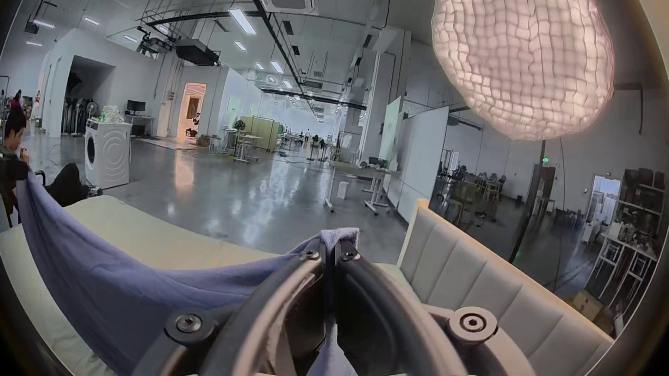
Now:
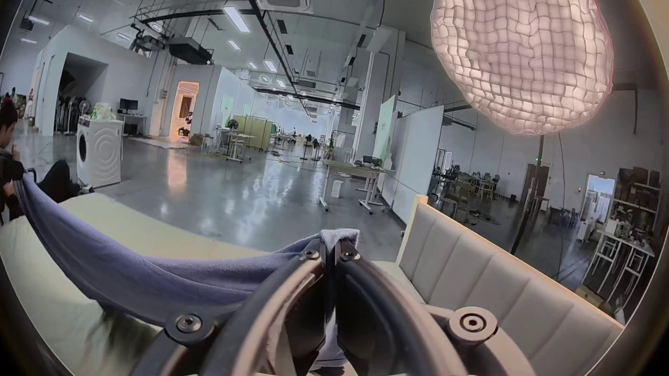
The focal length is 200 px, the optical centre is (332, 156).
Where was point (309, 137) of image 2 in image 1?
[315, 138]
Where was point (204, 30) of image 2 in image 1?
[210, 32]
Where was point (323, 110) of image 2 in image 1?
[330, 110]
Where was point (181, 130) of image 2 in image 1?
[188, 131]
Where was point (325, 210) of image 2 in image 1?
[330, 211]
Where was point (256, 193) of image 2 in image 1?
[263, 194]
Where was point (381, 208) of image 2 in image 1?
[386, 209]
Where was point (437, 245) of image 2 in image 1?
[435, 249]
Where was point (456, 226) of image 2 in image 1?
[453, 231]
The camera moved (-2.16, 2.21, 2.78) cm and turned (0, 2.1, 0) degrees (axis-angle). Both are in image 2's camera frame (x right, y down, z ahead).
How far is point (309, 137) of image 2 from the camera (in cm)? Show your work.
Same point in image 1: (315, 138)
Lens distortion: small
Corrected for the turn = (315, 138) rotated by (0, -2.1, 0) degrees = (308, 138)
Disparity in x = 308 - 309 = -1 px, too small to triangulate
Depth ≈ 689.6 cm
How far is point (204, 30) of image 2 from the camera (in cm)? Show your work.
Same point in image 1: (210, 32)
Lens distortion: too large to triangulate
Depth ≈ 513.2 cm
